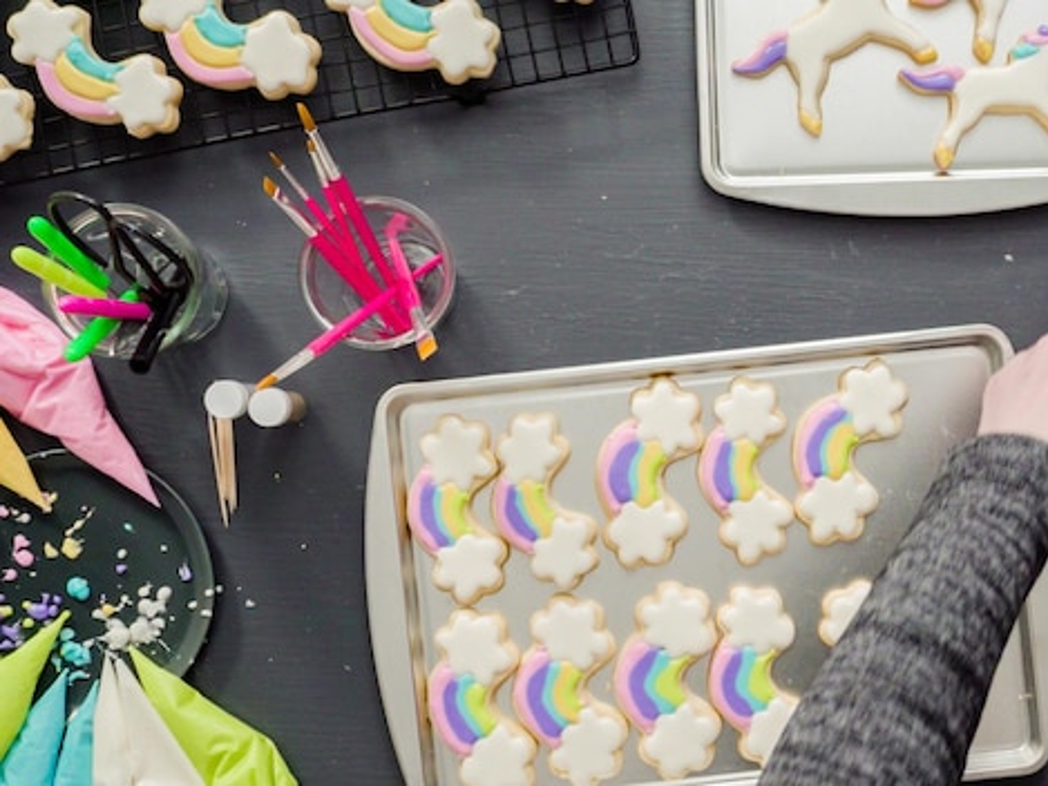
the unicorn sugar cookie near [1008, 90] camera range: 93.3 cm.
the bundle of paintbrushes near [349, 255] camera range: 90.4 cm.
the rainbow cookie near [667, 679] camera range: 93.1 cm.
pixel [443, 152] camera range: 95.5 cm.
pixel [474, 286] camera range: 95.3 cm.
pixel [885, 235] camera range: 94.7 cm.
